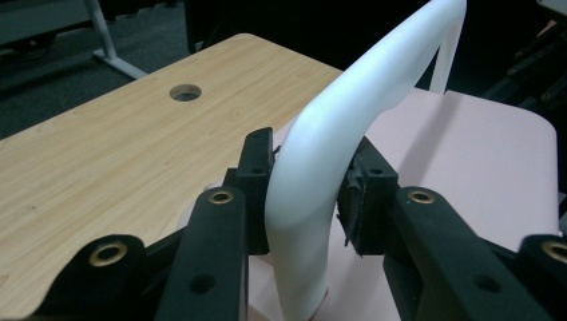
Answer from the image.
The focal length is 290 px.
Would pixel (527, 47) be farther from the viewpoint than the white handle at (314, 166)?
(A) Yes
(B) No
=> (A)
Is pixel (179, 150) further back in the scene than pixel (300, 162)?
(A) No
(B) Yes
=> (B)
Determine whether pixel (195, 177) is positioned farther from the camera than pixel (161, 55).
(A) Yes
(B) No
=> (B)
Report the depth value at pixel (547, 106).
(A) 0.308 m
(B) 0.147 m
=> (A)
